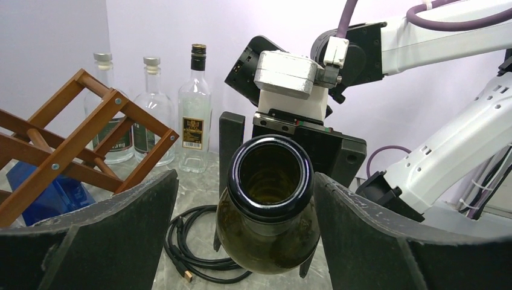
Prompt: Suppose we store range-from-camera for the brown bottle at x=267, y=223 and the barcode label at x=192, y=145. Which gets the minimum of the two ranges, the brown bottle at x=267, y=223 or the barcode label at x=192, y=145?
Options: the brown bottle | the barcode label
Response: the brown bottle

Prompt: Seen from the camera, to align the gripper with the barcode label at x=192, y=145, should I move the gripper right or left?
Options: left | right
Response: left

